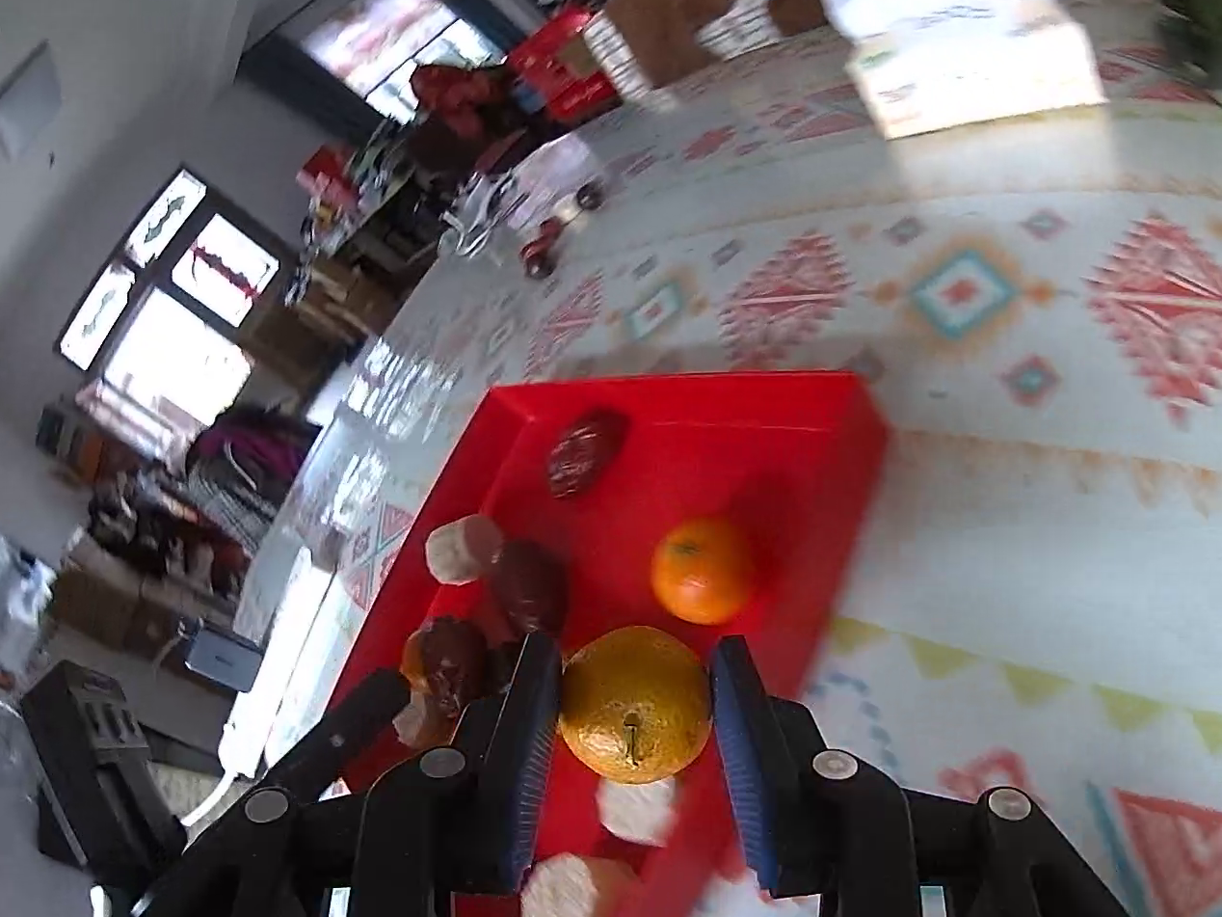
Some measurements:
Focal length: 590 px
If this picture were projected onto a translucent screen, which side would the tissue box near x=918, y=81 be on for someone watching from behind it: right or left?
left
Assuming grippers parked at each side edge of the image and the closer one picks things up, will the left gripper pick up the tissue box near x=918, y=81?
no
